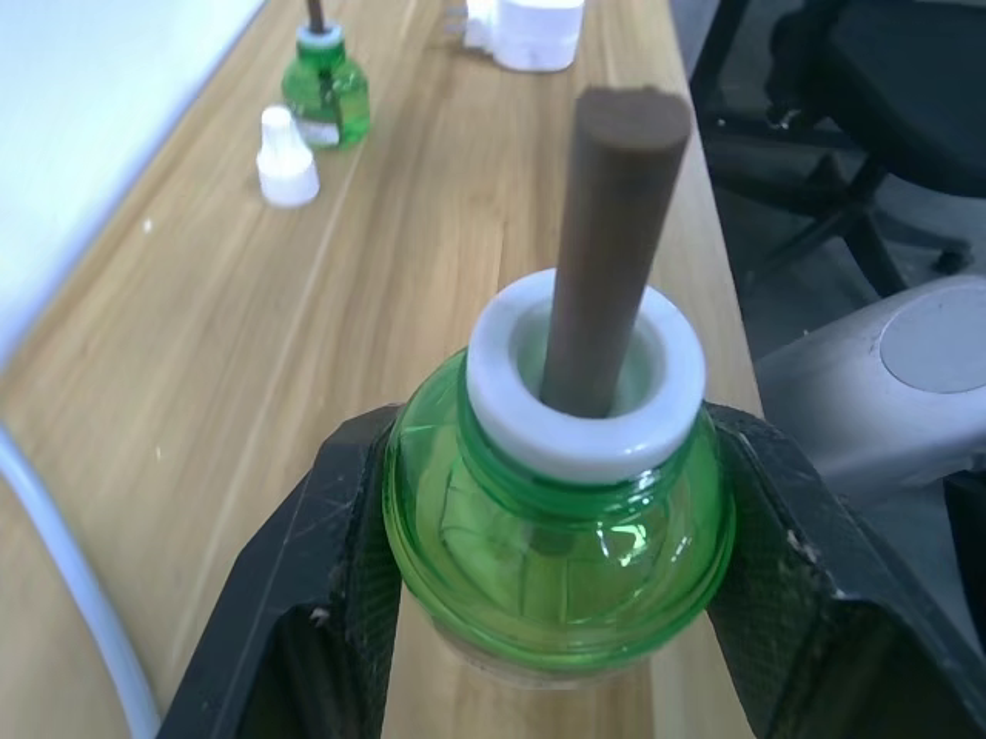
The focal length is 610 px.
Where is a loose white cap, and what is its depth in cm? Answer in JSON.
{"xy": [287, 153], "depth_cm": 24.1}
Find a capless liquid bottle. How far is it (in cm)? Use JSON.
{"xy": [324, 85], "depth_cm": 25.5}
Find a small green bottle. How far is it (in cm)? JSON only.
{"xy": [555, 522], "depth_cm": 6.6}
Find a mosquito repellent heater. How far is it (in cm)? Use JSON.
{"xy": [533, 33], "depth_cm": 32.4}
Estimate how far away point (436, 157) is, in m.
0.29
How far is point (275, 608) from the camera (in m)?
0.06
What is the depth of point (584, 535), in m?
0.07
